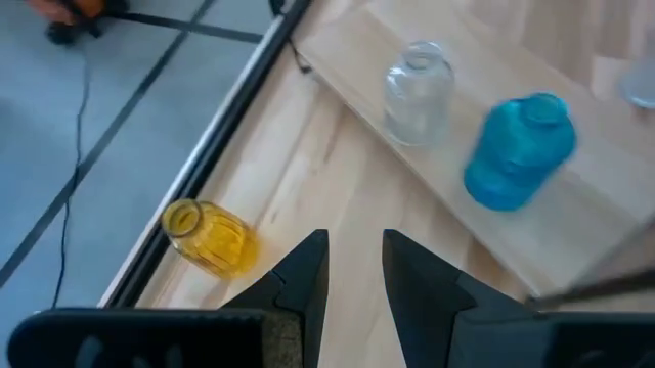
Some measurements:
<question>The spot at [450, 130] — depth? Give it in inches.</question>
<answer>13.7 in</answer>
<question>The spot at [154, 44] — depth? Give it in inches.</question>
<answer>75.6 in</answer>
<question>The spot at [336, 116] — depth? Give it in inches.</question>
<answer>17.2 in</answer>
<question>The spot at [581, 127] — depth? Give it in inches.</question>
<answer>12.8 in</answer>
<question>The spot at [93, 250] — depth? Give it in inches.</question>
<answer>55.1 in</answer>
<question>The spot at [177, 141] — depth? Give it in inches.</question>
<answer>62.2 in</answer>
